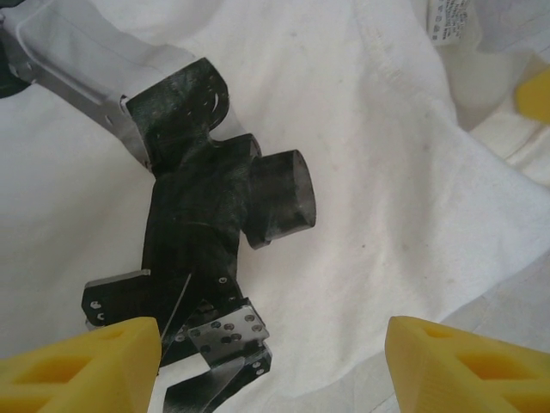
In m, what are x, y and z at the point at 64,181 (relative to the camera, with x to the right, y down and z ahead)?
(-0.087, -0.011, 0.142)

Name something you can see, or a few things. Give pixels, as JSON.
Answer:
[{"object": "cloth", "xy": [275, 366]}]

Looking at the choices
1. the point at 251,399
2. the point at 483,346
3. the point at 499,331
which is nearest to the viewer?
the point at 483,346

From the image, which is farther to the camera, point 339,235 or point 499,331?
point 499,331

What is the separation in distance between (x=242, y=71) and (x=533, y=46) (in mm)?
250

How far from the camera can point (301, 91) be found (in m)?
0.185

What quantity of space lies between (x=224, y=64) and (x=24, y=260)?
12.6cm

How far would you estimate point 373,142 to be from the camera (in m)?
0.193

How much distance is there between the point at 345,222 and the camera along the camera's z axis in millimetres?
185

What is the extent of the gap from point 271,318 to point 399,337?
9.0cm

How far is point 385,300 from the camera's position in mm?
180

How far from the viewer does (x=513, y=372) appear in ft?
0.217

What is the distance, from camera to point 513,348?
7.1 centimetres

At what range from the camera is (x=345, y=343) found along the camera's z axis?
6.83 inches

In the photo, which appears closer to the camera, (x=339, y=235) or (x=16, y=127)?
(x=16, y=127)

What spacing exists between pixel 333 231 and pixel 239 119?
3.05 inches

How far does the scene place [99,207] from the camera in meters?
0.146

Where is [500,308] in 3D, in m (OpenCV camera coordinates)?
(0.161, 0.071, 0.234)
